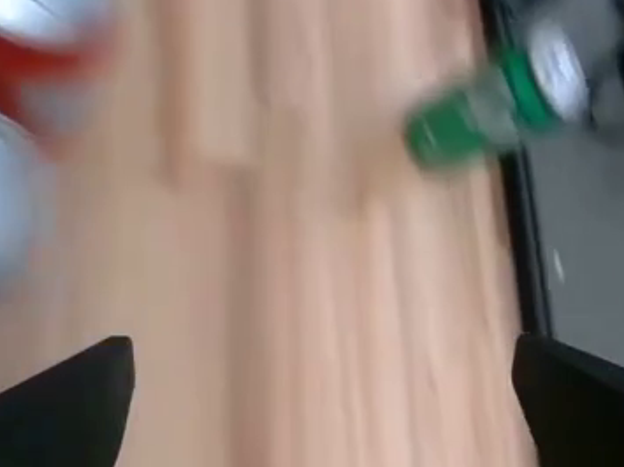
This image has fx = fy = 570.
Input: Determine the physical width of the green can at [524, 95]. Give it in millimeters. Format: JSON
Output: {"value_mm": 60}
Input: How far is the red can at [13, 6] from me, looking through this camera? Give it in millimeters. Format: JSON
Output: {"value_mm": 165}
